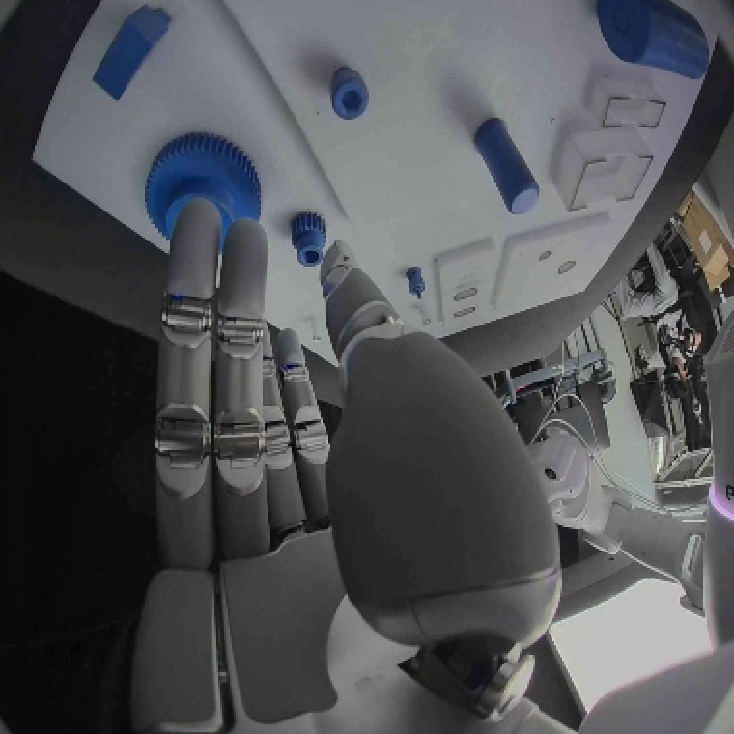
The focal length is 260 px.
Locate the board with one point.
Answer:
(456, 0)

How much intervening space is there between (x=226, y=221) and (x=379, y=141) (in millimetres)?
77

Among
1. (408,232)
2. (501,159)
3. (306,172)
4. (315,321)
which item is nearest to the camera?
(501,159)

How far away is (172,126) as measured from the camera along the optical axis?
75 mm

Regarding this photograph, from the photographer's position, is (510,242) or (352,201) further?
(510,242)

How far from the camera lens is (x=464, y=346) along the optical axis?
42.5cm

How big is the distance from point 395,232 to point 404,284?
6.3cm

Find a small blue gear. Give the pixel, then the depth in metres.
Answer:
[308,234], 0.138 metres

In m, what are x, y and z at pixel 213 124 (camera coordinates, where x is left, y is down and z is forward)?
(0.066, -0.086, 0.082)

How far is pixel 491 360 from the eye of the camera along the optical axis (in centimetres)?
54.3

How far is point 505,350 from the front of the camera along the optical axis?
1.644 ft

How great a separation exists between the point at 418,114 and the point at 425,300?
0.581 ft

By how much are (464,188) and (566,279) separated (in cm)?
22.0

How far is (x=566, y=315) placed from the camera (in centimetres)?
39.2

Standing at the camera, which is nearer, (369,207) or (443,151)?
(443,151)

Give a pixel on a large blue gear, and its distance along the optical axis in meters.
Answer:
[203,176], 0.092 meters

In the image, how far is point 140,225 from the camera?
0.106 m

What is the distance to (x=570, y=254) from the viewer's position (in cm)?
20.5

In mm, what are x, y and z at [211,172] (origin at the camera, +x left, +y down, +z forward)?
(69, -71, 92)

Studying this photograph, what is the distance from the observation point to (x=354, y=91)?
0.223ft
